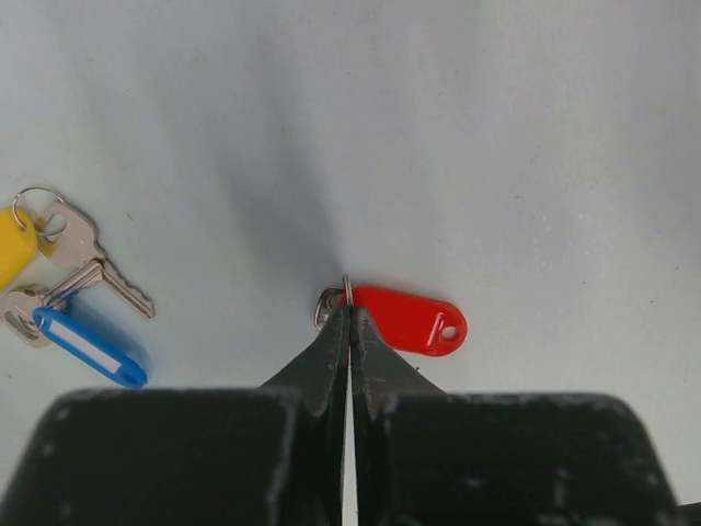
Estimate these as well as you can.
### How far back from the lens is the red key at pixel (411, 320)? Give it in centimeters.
~15.6 cm

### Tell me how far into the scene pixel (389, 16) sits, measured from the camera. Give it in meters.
~0.128 m

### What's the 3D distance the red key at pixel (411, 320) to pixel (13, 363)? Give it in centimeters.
~16.6 cm

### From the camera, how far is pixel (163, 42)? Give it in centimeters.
~13.4 cm

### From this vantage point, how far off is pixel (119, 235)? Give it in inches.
~6.1 in

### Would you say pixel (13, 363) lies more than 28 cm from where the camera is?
no

